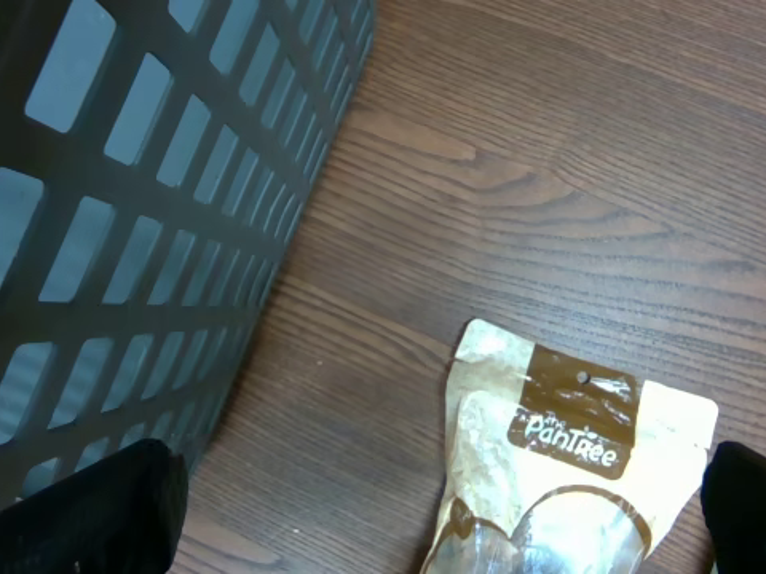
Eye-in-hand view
To centre the pouch, which direction would be productive to pan, left or right?
right

If the robot shifts sideways to the camera's left, does it go toward or away from the pouch?
away from

